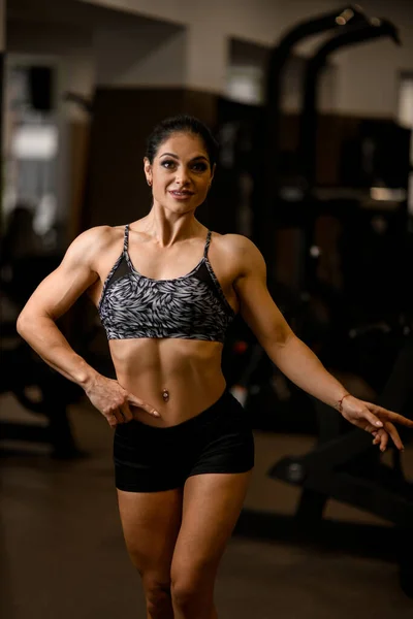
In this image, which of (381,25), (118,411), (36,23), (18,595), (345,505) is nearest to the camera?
(118,411)

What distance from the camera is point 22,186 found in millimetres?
18571

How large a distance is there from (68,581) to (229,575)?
2.09 ft

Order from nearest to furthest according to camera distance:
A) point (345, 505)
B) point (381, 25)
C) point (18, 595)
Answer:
1. point (18, 595)
2. point (345, 505)
3. point (381, 25)

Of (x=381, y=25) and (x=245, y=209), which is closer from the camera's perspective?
(x=381, y=25)

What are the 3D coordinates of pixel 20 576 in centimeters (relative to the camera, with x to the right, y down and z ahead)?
(-70, 100, 555)

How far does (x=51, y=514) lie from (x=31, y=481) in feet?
2.77

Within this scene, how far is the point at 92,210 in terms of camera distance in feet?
34.4

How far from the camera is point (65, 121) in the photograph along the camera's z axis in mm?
17315

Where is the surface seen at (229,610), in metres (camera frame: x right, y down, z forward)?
(0.08, 1.05, 5.17)

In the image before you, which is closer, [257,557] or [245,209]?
[257,557]

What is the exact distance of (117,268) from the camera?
3.57 m

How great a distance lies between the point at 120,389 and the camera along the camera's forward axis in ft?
11.1

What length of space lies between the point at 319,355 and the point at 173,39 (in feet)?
8.54

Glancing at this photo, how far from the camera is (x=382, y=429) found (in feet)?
11.4

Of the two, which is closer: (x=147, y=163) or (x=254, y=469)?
(x=147, y=163)

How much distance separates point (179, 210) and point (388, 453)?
536 cm

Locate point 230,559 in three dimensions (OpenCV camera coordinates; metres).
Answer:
(0.10, 1.00, 5.96)

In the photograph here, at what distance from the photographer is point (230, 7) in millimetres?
11217

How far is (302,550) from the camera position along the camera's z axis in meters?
6.18

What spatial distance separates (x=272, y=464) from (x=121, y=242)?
4569 mm

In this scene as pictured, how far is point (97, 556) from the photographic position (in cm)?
593

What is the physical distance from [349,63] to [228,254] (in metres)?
11.5
